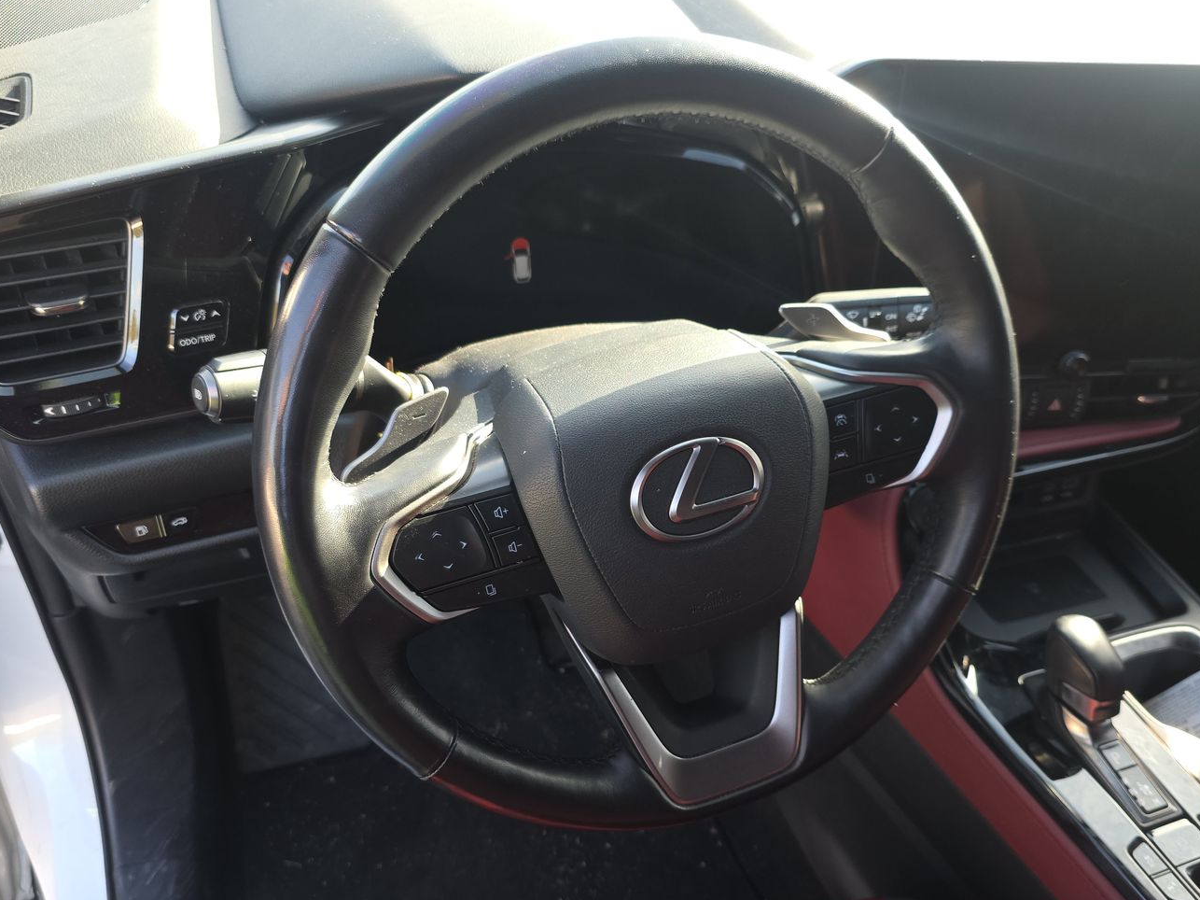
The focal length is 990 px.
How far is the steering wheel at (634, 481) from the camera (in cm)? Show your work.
Opposite edges: (634, 39), (634, 828)
Real size ≈ 38.9 cm
Size in the image = 828 - 39 = 789 px
Distance = focal length * real size / size in the image = 990 * 38.9 / 789 = 48.8 cm
